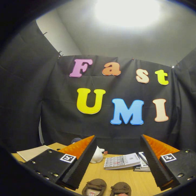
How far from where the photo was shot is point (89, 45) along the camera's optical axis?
151.5 cm

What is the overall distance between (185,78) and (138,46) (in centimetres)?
117.6

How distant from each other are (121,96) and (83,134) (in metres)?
0.574

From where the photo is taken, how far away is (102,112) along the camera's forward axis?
2.707 ft

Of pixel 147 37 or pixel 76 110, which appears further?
pixel 147 37

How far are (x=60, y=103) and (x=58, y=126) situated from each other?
0.288 metres

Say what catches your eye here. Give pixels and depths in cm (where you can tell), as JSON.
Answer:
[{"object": "small white figurine", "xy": [97, 156], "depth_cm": 49.1}, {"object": "white printed booklet", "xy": [122, 161], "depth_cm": 42.1}, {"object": "light wooden tabletop", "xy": [130, 178]}]

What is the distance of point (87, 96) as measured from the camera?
2.915 feet

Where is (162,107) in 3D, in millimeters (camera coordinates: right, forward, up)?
(665, 725, -114)

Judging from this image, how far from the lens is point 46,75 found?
89.0cm

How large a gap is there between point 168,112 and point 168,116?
0.150 feet

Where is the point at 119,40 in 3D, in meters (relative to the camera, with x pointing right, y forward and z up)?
(0.314, 1.259, 1.257)

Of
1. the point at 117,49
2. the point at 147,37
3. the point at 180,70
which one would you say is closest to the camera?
the point at 180,70

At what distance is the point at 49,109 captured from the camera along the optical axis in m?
0.901

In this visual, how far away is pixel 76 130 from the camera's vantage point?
2.668ft

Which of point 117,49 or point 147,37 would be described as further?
point 117,49

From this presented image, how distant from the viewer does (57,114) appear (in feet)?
2.873

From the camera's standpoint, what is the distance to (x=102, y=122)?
80.2 cm
